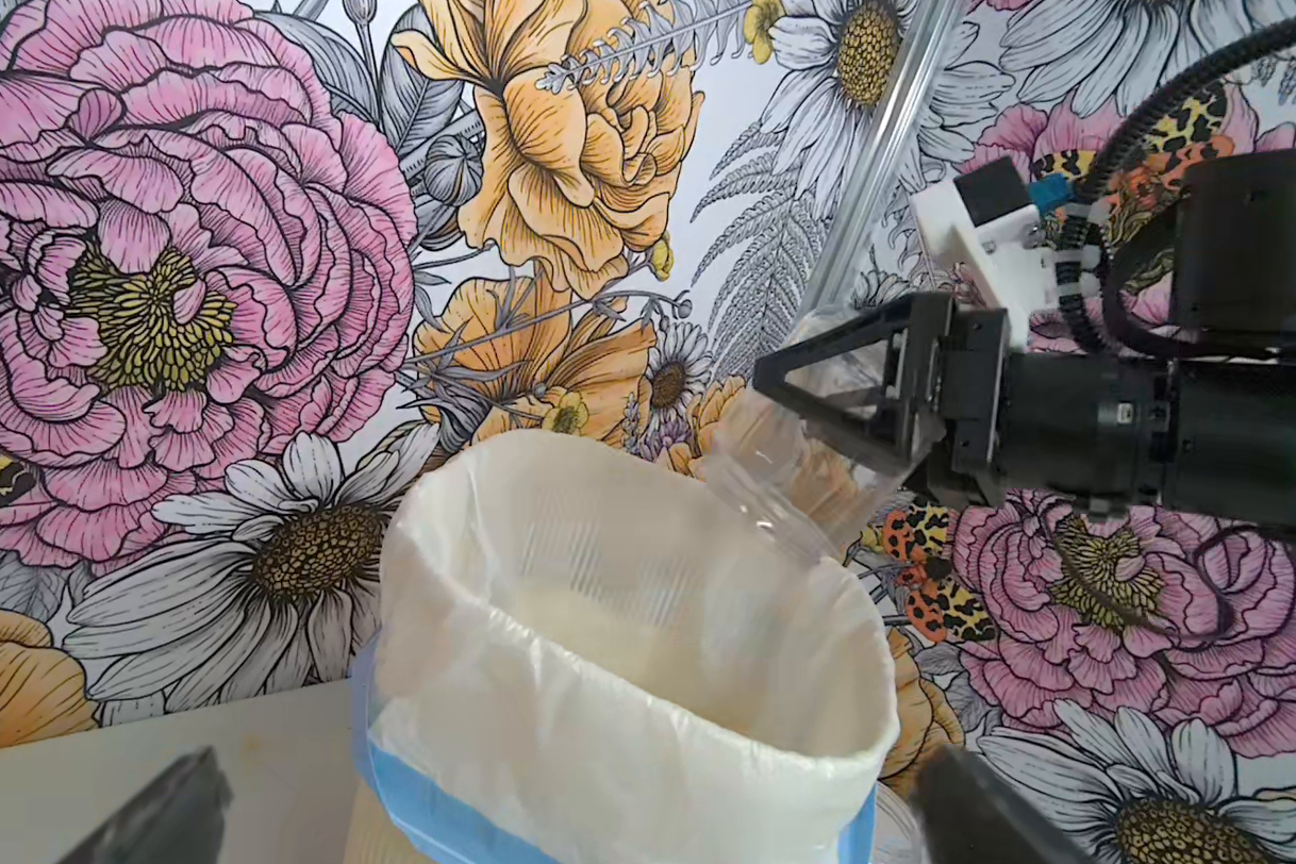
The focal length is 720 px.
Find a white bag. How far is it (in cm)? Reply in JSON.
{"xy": [663, 764], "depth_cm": 26.3}
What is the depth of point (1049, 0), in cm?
74.8
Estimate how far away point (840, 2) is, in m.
0.747
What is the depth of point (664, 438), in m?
0.838
